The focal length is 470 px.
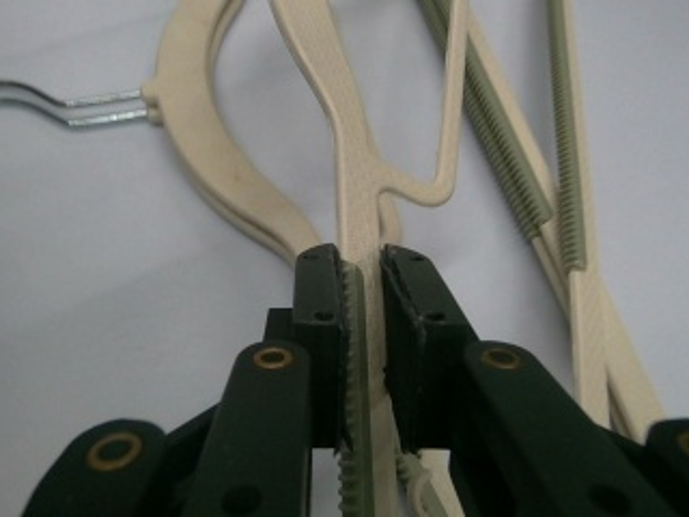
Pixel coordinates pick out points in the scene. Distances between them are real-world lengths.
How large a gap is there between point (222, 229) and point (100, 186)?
0.147 feet

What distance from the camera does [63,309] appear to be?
135mm

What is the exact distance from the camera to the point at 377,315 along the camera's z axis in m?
0.10

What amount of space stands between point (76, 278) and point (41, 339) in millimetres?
20

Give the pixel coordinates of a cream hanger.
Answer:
[362, 203]

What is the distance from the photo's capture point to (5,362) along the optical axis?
0.13 meters

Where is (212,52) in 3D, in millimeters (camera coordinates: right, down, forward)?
(-52, -81, 180)

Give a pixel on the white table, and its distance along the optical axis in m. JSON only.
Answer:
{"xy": [50, 356], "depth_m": 0.129}

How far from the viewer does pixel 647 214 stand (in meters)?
0.18

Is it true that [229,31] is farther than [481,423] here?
Yes

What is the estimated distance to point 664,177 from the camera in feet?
0.62

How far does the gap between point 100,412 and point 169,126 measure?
0.313ft

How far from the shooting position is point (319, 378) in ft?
0.26

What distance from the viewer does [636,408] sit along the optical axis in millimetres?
132

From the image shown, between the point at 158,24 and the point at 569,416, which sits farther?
the point at 158,24

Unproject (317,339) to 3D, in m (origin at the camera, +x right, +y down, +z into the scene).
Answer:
(-0.005, 0.013, 0.077)

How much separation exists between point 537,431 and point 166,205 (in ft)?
0.43

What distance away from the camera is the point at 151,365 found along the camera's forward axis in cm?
13.2

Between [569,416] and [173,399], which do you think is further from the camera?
[173,399]
